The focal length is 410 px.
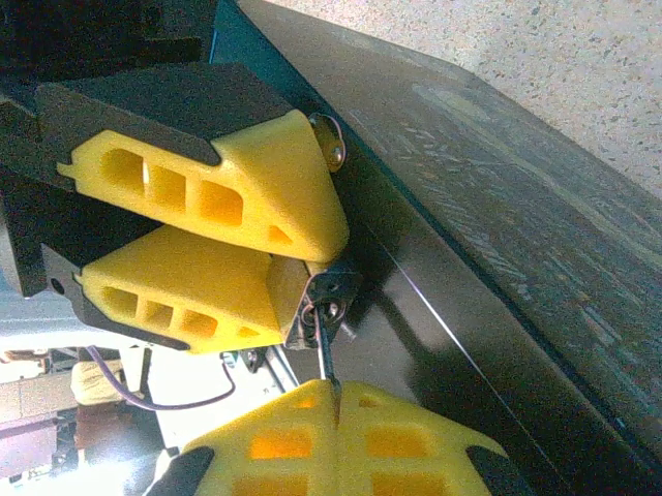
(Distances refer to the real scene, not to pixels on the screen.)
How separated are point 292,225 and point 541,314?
57 mm

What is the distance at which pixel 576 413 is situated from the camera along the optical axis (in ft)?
0.227

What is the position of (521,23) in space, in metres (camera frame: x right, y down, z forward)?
(0.118, -0.143, 0.250)

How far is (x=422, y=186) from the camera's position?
0.346ft

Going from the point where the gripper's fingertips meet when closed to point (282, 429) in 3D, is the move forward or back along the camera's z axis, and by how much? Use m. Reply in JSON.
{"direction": "back", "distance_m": 0.022}

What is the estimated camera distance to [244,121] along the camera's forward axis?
0.307 feet

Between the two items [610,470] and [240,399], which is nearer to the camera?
[610,470]

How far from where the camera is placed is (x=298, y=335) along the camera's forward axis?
0.358ft

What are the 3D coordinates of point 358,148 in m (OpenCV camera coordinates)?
(0.007, -0.028, 0.108)

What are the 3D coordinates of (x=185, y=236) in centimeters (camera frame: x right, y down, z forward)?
(-4.8, -0.5, 13.1)

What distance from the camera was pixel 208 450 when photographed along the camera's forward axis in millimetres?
63

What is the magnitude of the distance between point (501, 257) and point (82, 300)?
0.384 ft

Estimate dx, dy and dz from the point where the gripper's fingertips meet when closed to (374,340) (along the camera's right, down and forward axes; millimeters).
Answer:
(10, -11, 16)

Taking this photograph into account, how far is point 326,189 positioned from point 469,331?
0.049 m

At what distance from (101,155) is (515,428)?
104 millimetres

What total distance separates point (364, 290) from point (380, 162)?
0.112 feet

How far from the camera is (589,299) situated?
9.4 cm

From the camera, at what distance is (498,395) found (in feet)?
0.266

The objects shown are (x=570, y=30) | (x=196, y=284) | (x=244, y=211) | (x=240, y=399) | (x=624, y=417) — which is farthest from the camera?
(x=240, y=399)

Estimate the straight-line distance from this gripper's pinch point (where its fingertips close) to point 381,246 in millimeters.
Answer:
39

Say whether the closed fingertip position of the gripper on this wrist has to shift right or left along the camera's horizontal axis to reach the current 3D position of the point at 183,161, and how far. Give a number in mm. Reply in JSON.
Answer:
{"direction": "left", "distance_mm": 33}

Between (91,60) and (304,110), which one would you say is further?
(304,110)

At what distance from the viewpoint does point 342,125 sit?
11.4 centimetres

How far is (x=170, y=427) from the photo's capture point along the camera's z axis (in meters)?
0.926

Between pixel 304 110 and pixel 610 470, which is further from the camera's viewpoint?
pixel 304 110

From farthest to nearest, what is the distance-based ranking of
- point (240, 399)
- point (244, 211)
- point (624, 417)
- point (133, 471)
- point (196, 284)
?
1. point (133, 471)
2. point (240, 399)
3. point (196, 284)
4. point (244, 211)
5. point (624, 417)

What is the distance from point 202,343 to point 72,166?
0.060 metres
